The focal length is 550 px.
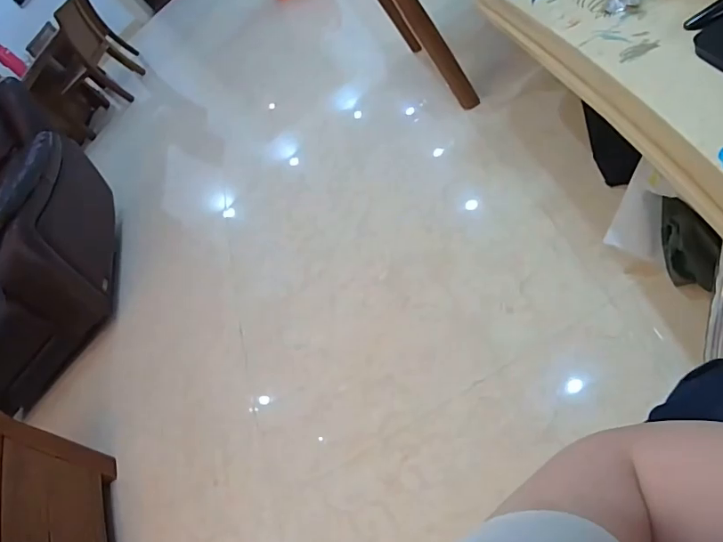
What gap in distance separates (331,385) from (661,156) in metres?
0.81

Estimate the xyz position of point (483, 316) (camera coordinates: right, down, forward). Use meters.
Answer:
(0.236, 0.087, 1.040)

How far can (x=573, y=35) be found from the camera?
2.141ft

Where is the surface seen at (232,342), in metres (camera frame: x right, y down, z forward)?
(-0.344, 0.181, 1.415)

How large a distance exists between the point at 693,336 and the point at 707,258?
0.448ft

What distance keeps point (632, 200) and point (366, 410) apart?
650mm

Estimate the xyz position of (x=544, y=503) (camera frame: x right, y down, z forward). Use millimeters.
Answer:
(93, 121, 255)

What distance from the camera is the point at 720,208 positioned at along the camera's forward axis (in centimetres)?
51.8

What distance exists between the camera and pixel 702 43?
0.50 m

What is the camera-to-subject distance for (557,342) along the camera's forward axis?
36.25 inches

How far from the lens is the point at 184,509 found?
48.07 inches

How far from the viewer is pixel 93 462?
1455 mm

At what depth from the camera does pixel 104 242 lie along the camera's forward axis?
2006 mm

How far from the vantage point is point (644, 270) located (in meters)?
0.89

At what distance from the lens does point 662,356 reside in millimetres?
791
